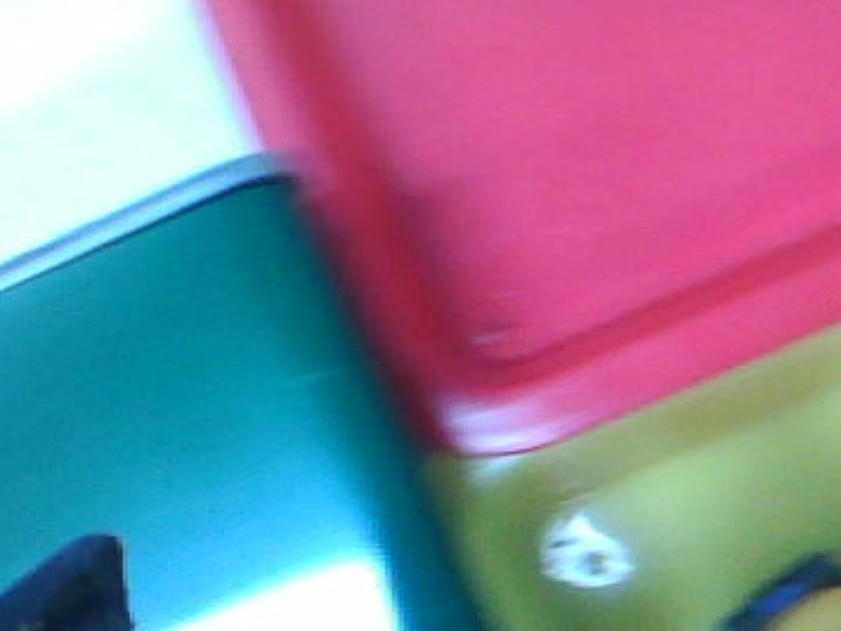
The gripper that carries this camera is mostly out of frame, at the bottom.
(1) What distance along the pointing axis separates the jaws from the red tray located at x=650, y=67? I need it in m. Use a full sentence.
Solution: The forward distance from the fingertips along the approach axis to the red tray located at x=650, y=67 is 0.192 meters.
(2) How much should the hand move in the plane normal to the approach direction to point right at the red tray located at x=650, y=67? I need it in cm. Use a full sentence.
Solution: In the end effector's frame, pointing the fingers straight at the red tray located at x=650, y=67 calls for a shift of 2.8 centimeters to the right and 2.4 centimeters up.
